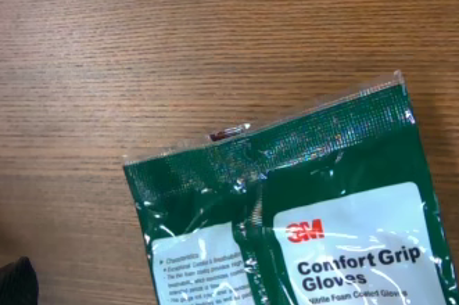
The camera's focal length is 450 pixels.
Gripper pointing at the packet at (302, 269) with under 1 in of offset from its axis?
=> no
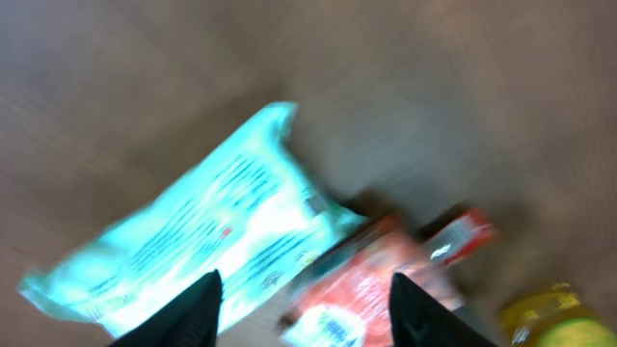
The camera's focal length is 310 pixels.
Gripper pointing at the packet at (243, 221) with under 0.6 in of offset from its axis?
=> no
